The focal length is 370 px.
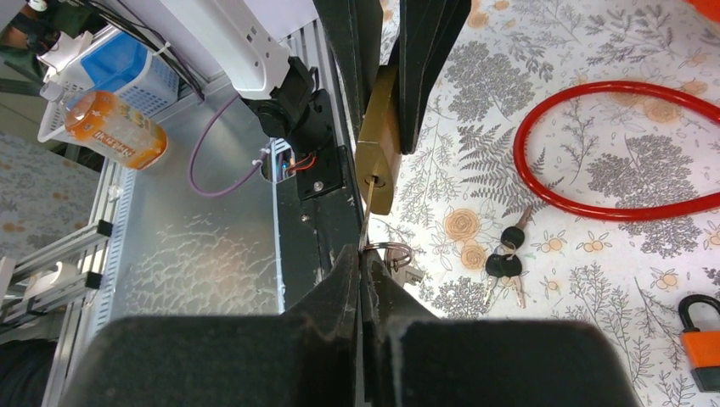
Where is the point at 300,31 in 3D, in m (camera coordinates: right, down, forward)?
(-0.126, -0.351, 0.727)

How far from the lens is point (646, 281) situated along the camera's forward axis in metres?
0.328

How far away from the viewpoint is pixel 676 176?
353 millimetres

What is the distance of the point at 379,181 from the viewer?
16.2cm

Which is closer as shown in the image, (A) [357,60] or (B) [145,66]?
(A) [357,60]

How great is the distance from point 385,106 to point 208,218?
0.529 m

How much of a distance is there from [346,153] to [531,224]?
271mm

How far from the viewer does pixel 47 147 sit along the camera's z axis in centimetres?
203.3

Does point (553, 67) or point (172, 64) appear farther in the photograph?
point (172, 64)

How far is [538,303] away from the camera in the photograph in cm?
35.7

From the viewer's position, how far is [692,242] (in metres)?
0.326

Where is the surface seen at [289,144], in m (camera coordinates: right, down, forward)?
(-0.109, -0.094, 0.546)

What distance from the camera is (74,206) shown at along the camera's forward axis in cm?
194.2

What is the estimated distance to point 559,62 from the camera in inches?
18.08

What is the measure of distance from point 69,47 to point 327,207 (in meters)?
1.109

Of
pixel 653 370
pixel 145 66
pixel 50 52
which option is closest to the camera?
pixel 653 370

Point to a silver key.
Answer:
(367, 216)

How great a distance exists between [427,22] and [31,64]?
1.726 metres
